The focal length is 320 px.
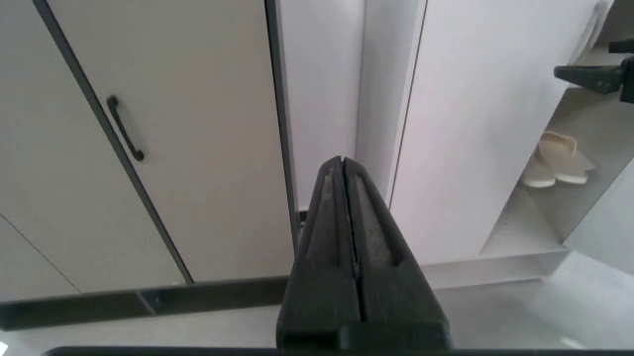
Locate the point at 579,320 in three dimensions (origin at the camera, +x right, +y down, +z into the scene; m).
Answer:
(0.642, 0.340, 0.781)

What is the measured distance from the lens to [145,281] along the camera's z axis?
691 mm

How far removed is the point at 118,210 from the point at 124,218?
20mm

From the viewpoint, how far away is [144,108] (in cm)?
43.7

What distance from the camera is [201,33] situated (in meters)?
0.39

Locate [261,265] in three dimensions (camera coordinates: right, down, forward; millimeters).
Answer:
(-118, 180, 696)

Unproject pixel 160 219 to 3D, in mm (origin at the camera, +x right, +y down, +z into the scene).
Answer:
(-275, 66, 574)

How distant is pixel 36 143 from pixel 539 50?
2.348ft

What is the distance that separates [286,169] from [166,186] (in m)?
0.20

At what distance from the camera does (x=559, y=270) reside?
888mm

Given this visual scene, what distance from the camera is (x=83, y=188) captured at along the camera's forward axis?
51.2cm

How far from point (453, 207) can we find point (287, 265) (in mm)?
363

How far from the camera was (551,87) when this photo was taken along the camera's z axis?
1.572 ft

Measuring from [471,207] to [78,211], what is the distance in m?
0.71

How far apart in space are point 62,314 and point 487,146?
102.2cm

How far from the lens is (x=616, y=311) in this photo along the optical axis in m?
0.80

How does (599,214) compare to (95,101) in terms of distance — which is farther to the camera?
(599,214)

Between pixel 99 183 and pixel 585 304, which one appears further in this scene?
pixel 585 304

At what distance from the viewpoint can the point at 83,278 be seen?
26.16 inches

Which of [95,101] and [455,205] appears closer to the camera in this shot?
[95,101]

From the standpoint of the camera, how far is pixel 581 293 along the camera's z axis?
837mm

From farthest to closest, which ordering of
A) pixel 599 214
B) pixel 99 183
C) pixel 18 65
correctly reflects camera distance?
pixel 599 214, pixel 99 183, pixel 18 65

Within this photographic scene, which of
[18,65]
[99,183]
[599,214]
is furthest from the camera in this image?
[599,214]
